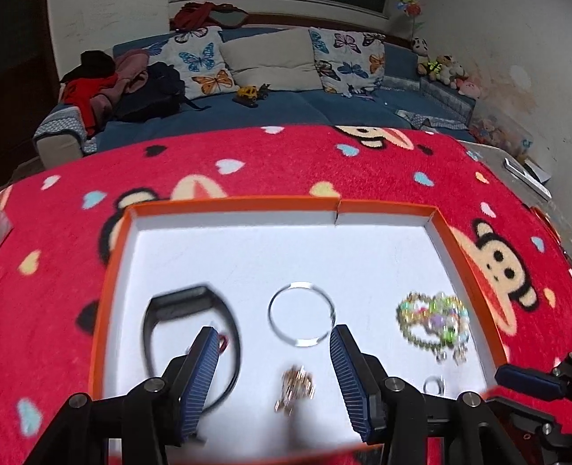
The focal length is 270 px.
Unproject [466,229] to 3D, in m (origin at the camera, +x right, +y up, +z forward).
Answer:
(0.226, 0.010, 0.288)

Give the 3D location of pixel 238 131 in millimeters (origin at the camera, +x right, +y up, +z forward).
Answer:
(-66, 145, 368)

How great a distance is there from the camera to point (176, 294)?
0.530 feet

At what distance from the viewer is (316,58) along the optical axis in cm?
150.5

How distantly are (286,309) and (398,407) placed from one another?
0.446 ft

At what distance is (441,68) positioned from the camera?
5.371 feet

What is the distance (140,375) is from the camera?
5.67 inches

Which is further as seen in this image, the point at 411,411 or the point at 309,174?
the point at 309,174

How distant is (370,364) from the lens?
8.5 cm

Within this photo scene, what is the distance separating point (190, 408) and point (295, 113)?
4.326 ft

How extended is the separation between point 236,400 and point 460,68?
2.445 m

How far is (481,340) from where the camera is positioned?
185mm

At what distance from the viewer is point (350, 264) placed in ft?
0.754

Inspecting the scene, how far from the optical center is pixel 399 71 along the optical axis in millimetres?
1797

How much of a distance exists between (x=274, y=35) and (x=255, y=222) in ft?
5.364

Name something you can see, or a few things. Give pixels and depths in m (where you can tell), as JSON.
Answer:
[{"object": "silver bangle", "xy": [301, 319]}, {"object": "gold charm", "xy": [296, 389], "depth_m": 0.155}, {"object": "orange-rimmed tray", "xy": [111, 289], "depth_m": 0.161}]

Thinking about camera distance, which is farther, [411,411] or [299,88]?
[299,88]

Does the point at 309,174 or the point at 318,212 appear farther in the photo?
the point at 309,174
